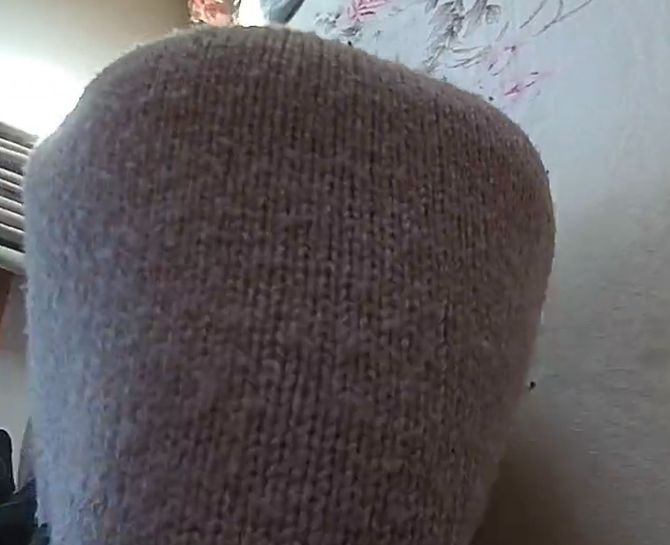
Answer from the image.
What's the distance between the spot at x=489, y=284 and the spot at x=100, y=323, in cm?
6.2 cm
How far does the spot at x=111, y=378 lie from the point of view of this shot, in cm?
7.9 cm
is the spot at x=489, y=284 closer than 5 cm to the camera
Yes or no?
no
